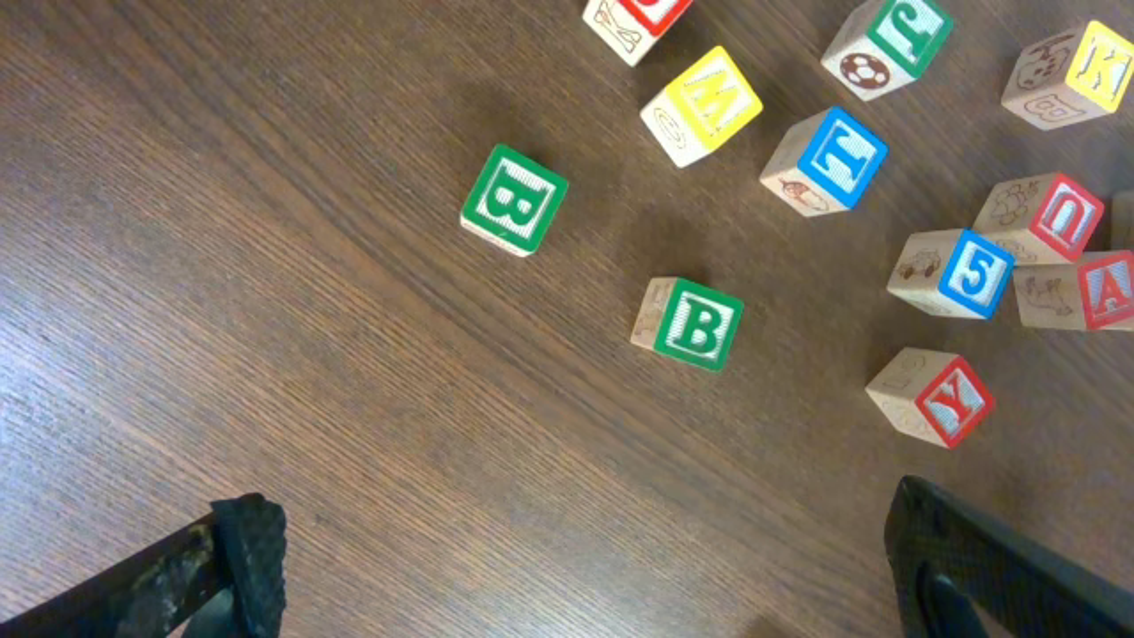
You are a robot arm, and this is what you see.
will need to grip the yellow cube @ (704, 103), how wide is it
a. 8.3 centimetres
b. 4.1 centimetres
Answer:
b
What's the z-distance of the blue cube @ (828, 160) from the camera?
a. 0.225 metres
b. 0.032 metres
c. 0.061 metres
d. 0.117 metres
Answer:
a
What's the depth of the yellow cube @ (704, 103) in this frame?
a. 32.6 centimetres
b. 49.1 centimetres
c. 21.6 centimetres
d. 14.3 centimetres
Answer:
c
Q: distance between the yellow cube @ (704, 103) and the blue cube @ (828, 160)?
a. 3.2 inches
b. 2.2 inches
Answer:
b
